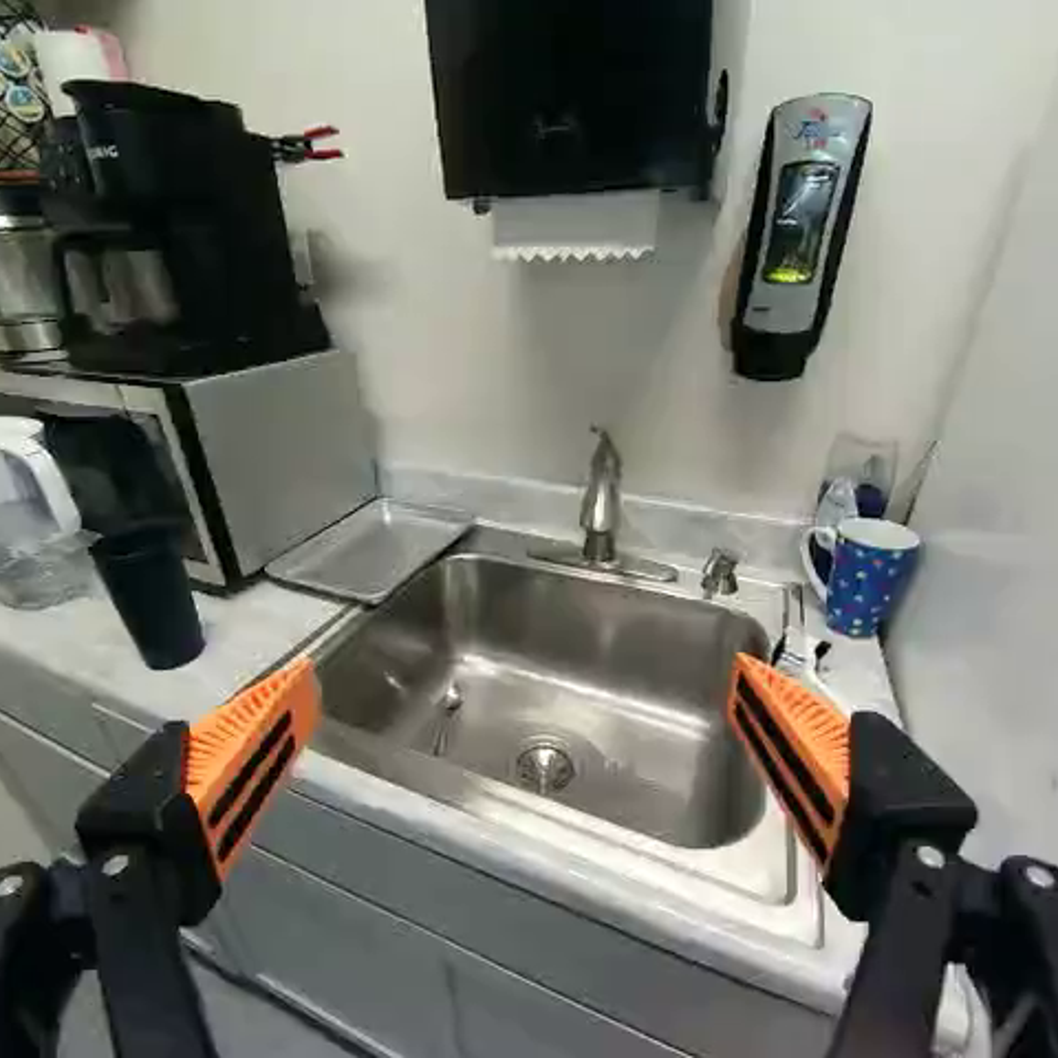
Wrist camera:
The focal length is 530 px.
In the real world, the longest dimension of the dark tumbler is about 17.2 cm.
